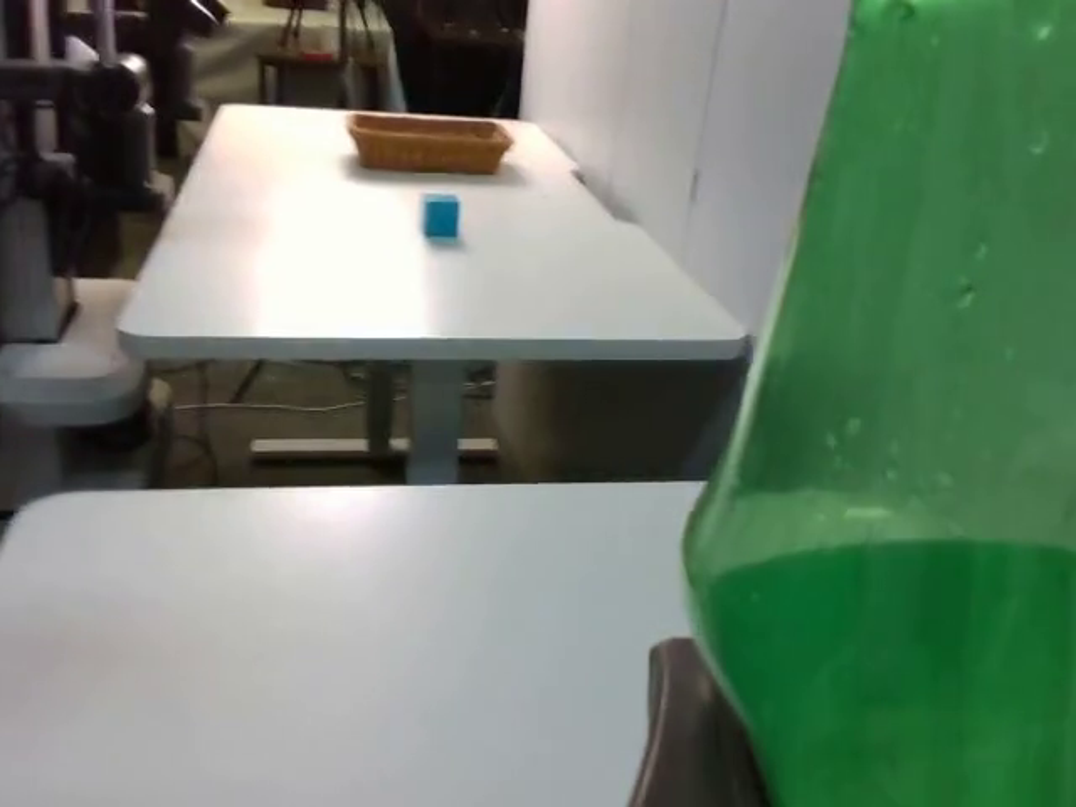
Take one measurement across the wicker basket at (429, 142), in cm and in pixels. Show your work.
Real span ≈ 28.5 cm
Edge pixels: (354, 140), (507, 149)
Span in the image = √((507 − 354)² + (149 − 140)²) = 153 px
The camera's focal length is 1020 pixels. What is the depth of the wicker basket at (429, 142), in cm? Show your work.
Depth = focal length × real span / span in the image = 1020 × 28.5 / 153 = 190.0 cm
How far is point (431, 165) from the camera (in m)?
1.93
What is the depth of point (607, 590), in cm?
72.1
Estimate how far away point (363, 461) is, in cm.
223.0
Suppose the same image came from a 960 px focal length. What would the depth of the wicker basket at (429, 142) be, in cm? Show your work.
Depth = focal length × real span / span in the image = 960 × 28.5 / 153 = 178.8 cm
